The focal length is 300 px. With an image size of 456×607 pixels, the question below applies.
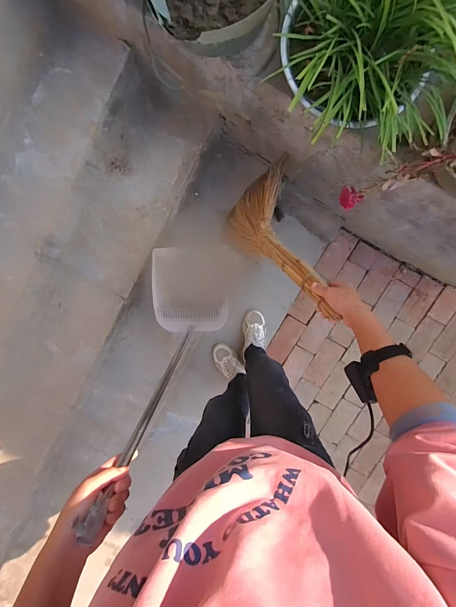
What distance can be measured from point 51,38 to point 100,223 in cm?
51.5

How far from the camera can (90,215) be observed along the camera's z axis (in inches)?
40.28

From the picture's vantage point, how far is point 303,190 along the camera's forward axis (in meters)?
1.21

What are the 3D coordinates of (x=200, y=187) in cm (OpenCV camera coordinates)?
(-10.7, -45.5, 115.6)

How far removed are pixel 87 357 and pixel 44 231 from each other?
1.584 feet

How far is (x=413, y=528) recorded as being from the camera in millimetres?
222

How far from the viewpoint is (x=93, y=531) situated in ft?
1.21

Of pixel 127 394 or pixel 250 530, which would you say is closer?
pixel 250 530

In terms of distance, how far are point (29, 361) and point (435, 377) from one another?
1768 millimetres

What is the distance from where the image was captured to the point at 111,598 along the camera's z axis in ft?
0.77

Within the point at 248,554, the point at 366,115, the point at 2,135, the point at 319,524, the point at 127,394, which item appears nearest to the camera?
the point at 248,554

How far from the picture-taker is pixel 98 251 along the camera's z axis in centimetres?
106.4

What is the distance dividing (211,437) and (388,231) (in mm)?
998

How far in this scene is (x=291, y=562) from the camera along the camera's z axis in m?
0.21

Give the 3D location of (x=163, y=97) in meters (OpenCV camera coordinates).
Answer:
(-0.219, -0.703, 1.005)

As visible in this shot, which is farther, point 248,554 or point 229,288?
point 229,288

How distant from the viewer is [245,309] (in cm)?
129.9

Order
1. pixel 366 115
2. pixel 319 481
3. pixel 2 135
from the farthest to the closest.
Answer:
1. pixel 2 135
2. pixel 366 115
3. pixel 319 481

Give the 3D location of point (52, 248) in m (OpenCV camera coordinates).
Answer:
(-0.600, -0.189, 1.010)

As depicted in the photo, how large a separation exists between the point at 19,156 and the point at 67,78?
10.93 inches

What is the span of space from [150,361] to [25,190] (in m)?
0.76

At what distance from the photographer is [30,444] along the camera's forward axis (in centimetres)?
122.8

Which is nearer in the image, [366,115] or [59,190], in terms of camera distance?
[366,115]
